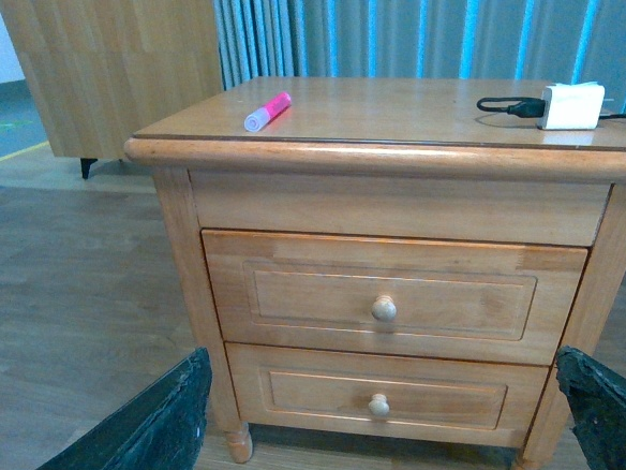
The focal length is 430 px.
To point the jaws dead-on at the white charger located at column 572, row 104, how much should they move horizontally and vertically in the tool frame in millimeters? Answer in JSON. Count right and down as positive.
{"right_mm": 187, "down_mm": -5}
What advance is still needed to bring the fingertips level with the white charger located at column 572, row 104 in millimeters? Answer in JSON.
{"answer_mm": 306}
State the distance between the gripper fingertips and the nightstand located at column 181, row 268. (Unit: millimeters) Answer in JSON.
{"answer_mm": 391}
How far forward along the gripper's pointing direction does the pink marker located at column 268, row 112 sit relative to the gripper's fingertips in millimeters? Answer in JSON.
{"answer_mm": 342}
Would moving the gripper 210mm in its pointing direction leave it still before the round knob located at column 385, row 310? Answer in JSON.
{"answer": true}
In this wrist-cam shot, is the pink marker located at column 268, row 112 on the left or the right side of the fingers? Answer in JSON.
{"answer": "left"}
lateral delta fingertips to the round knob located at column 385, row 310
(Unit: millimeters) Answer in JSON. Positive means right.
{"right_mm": 32}
